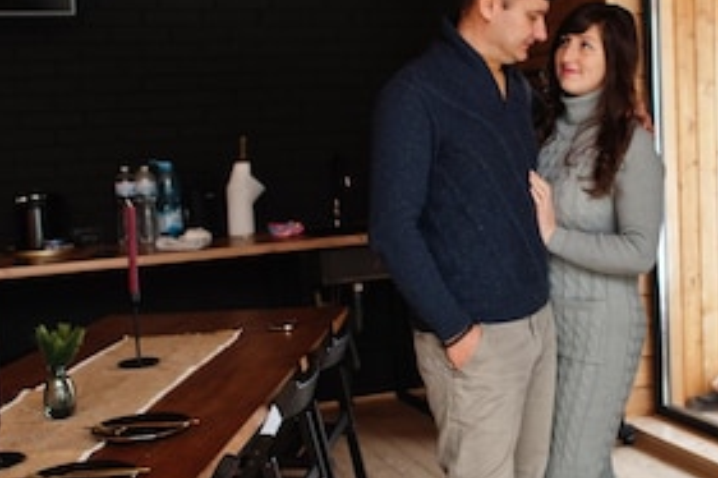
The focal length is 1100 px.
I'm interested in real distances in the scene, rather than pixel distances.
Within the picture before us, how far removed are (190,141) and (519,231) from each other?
3.16 metres

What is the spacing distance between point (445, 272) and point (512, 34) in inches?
21.0

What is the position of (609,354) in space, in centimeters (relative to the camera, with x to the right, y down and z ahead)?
(59, 27, 255)

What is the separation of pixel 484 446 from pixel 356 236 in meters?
2.63

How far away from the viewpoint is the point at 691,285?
15.2 feet

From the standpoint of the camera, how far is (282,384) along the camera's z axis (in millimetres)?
2748

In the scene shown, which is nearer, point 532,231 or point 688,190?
point 532,231

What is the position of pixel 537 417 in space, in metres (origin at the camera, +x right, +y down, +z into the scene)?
(0.41, 0.41, 2.49)

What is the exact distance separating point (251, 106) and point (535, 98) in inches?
108

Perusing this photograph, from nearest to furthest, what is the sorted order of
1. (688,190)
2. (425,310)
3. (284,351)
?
(425,310) < (284,351) < (688,190)

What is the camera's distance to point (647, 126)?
2.60 m

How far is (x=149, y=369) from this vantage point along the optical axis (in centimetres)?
291

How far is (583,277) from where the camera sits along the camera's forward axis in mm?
2565

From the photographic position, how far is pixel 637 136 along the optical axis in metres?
2.55

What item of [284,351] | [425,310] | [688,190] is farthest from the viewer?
[688,190]

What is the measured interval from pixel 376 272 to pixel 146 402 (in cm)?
230

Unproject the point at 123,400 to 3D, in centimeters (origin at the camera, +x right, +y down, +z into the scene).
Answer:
(-52, 36, 260)

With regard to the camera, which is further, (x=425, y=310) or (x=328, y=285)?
(x=328, y=285)

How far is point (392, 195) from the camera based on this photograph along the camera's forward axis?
2213 millimetres

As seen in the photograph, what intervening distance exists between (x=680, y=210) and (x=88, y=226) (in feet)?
8.64

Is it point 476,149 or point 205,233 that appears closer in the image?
point 476,149

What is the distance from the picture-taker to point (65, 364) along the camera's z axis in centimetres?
251

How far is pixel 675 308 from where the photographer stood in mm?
4598
